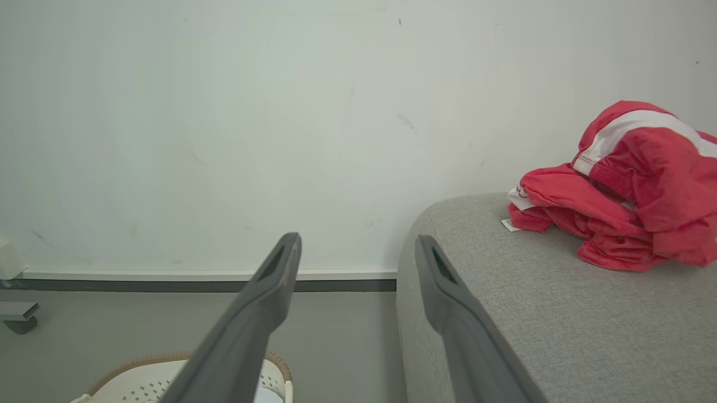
<question>Need depth of the clothing at pixel 630,189 from the camera.</question>
<answer>It's roughly 11.3 inches from the lens.</answer>
<question>I need to know: is the point at 231,191 over 10 inches from the camera?</question>
<answer>yes</answer>
<question>What's the z-distance of the point at 650,216 from the camera?</question>
<answer>It's 9.8 inches away.</answer>
<question>Let me know the depth of the point at 486,117.</question>
<answer>Maybe 22.0 inches.</answer>
<question>How far from the point at 491,123 is the clothing at pixel 630,189?</question>
<answer>About 12.2 inches, straight-line.</answer>
<question>What's the range from the camera to the point at 196,367?</question>
<answer>Around 2.3 inches.</answer>
